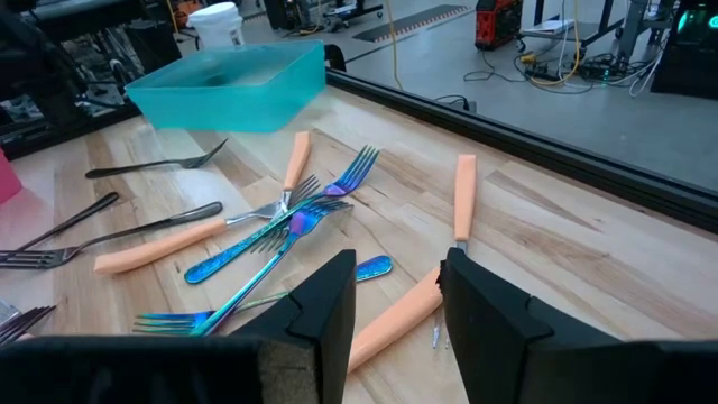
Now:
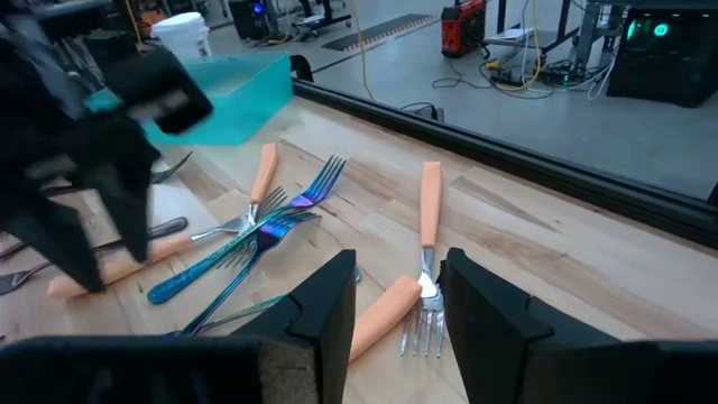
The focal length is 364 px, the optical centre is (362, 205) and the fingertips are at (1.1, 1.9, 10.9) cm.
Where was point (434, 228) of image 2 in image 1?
[468, 222]
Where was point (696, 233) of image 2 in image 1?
out of view
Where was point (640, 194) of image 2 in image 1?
[692, 195]
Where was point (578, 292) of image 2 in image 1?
[619, 294]
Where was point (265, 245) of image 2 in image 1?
[297, 231]
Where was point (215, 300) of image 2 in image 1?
[248, 284]
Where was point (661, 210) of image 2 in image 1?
[714, 213]
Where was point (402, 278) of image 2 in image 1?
[434, 271]
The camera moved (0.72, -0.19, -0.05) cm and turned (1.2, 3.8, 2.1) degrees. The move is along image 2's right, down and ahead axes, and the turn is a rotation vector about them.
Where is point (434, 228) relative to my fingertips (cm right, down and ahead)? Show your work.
In image 1: (468, 222)
Lens distortion: small
With the camera's turn undone = (468, 222) rotated by (-1.2, -3.8, -2.1) degrees = (443, 226)
Disparity in x = 443 − 434 = 9 px, too small to triangulate
Depth ≈ 28.7 cm
Right of the camera = (x − centre x) × depth ÷ focal length = (434 − 362) × 28.7 ÷ 364 = 5.7 cm
Down from the camera = (y − centre y) × depth ÷ focal length = (228 − 205) × 28.7 ÷ 364 = 1.8 cm
From the fingertips = (right, down, depth) − fingertips = (5.7, 1.8, 28.7) − (1.1, 1.9, 10.9) = (4.6, -0.1, 17.8) cm
Between the fingers? no
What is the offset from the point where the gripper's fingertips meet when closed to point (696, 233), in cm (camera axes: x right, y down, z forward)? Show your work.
In image 1: out of view, so can't triangulate
Depth ≈ 24.9 cm
Right of the camera ≈ 23.1 cm
Down from the camera ≈ 1.9 cm
From the fingertips = (right, down, depth) − fingertips = (23.1, 1.9, 24.9) − (1.1, 1.9, 10.9) = (22.0, 0.0, 14.0) cm
Between the fingers? no
